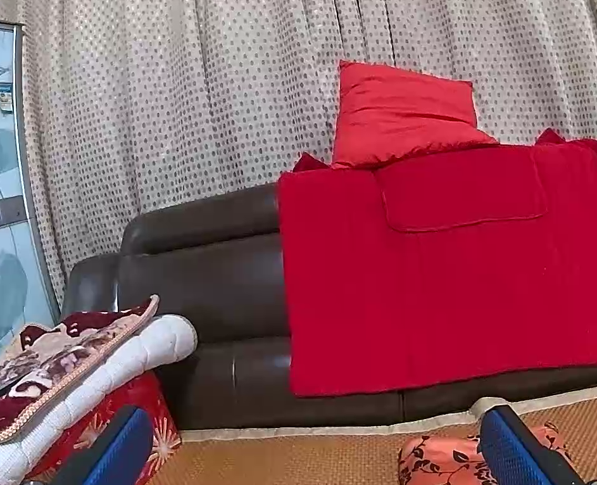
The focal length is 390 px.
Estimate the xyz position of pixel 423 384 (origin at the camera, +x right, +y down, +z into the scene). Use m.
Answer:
(0.253, 0.280, 0.715)

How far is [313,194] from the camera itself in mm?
936

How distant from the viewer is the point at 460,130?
3.078ft

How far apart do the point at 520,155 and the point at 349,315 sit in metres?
0.595

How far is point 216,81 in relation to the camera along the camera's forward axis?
3.655 feet

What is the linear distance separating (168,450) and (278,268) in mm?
469

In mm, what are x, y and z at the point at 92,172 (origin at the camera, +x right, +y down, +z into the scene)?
(-705, -260, 1196)

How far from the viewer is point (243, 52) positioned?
1.098m

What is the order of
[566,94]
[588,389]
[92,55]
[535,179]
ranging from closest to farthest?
1. [588,389]
2. [535,179]
3. [566,94]
4. [92,55]

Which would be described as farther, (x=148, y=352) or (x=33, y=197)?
(x=33, y=197)

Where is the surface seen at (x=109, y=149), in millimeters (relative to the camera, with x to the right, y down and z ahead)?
(-627, -326, 1171)

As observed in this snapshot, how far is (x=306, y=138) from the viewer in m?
1.130

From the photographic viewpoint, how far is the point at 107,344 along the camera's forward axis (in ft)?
1.930

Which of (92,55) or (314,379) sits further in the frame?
(92,55)

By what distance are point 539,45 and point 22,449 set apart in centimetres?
156.7

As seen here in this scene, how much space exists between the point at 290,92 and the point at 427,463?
3.377 feet

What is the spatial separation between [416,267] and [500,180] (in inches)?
12.14

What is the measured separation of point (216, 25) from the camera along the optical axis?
3.508ft

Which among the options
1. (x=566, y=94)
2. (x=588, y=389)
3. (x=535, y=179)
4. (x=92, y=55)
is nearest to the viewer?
(x=588, y=389)

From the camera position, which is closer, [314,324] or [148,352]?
[148,352]

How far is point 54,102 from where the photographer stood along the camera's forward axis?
45.37 inches

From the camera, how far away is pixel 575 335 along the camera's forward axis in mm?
658

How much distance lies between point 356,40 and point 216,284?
85.6 cm
